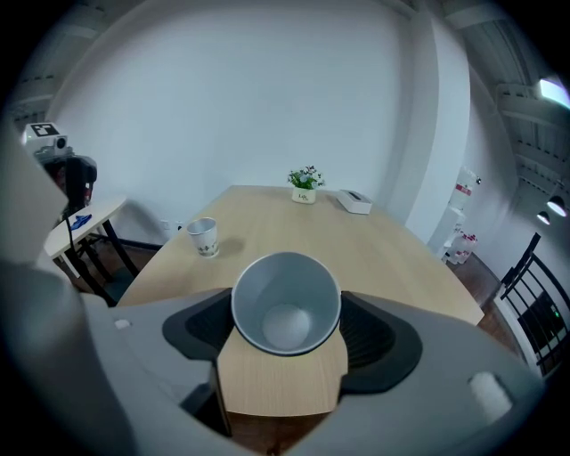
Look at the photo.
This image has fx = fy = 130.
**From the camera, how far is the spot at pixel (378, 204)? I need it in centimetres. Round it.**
93 cm

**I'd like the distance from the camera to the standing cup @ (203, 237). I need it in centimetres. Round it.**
28 cm

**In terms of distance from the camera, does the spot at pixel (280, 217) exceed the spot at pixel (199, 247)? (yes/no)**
yes

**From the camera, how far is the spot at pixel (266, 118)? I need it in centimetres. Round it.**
65 cm

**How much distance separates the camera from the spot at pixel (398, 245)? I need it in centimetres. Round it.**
44 cm

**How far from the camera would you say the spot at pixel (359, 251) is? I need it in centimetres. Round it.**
39 cm

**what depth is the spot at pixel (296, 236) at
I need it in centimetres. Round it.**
44 cm

